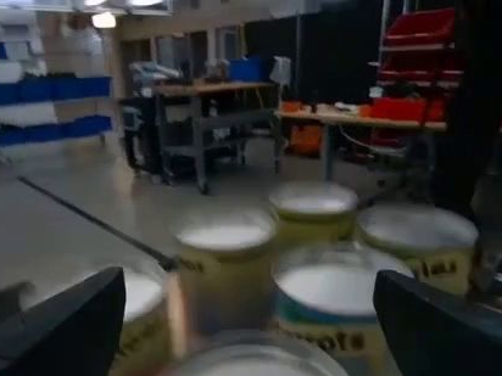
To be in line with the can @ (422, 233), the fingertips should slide 109 mm to the right.
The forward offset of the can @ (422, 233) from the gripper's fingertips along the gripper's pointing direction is 123 mm.
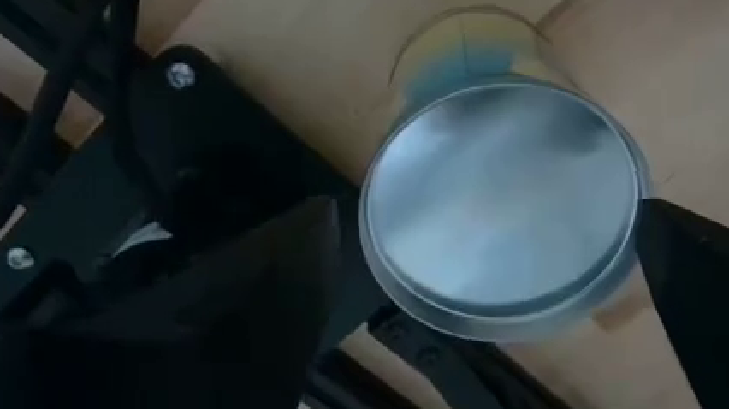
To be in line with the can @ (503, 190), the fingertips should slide 4 mm to the right.
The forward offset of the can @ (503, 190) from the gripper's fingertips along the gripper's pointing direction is 24 mm.
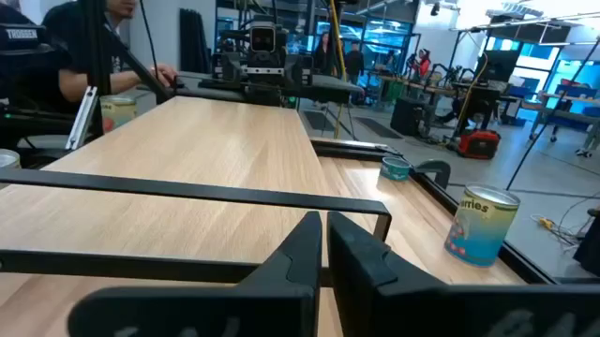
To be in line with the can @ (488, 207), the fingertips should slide 234 mm to the right.
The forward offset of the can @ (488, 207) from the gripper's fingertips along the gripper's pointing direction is 252 mm.
